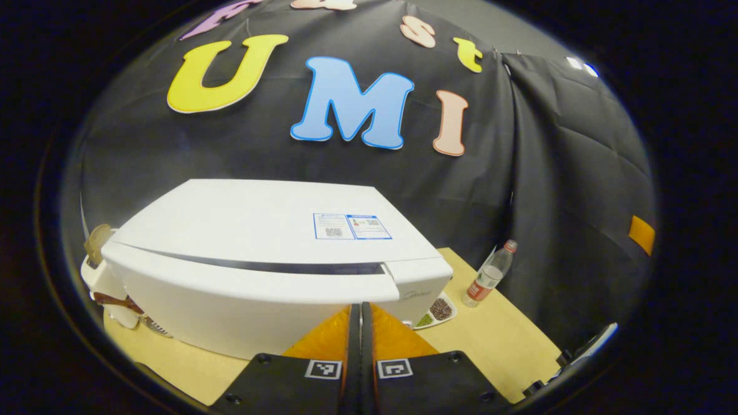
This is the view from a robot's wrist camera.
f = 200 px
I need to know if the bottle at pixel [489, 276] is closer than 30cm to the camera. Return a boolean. False
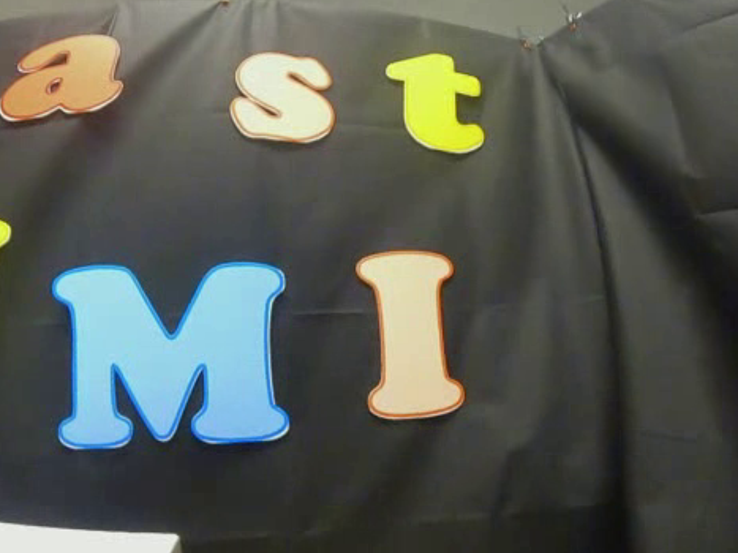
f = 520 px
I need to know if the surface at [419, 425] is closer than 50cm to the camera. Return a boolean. False
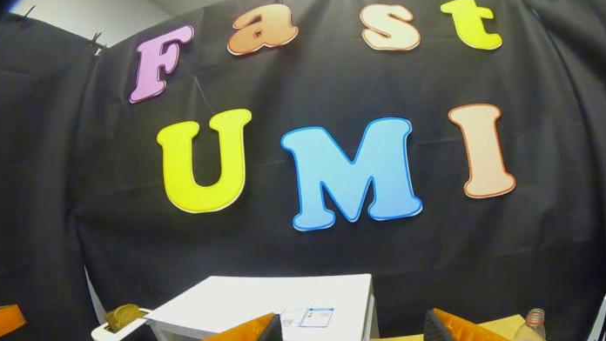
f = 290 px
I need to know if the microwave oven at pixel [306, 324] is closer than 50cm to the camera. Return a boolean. True
